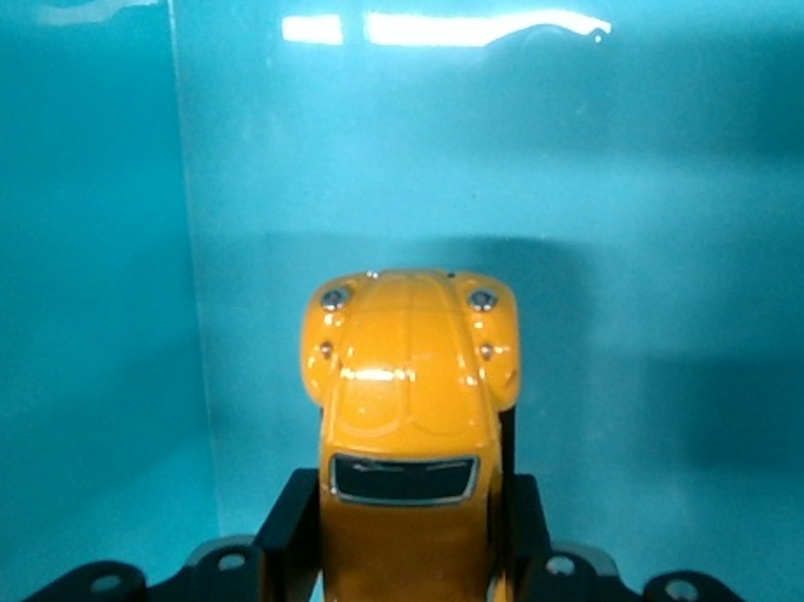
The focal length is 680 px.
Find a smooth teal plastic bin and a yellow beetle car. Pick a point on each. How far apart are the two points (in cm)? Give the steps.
Smooth teal plastic bin: at (683, 98), depth ≈ 17.8 cm
Yellow beetle car: at (408, 349), depth ≈ 13.4 cm
Difference across the image ≈ 9.3 cm
Depth difference = 17.8 - 13.4 = 4.4 cm
Total distance = sqrt(difference across the image^2 + depth difference^2) = sqrt(9.3^2 + 4.4^2) = 10.3 cm
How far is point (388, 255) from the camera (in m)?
0.207
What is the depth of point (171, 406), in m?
0.214
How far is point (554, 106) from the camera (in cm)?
18.5
